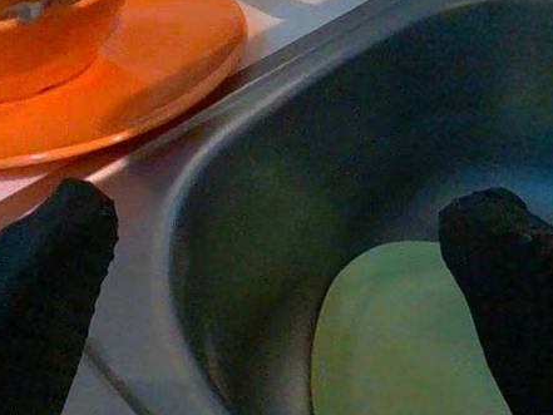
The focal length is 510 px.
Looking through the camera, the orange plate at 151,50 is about 11.9 inches away.
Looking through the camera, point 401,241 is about 15.3 inches away.
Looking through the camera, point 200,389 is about 5.8 inches away.
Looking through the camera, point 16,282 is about 2.7 inches away.
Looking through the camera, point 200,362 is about 6.3 inches away.
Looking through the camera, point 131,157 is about 9.0 inches away.
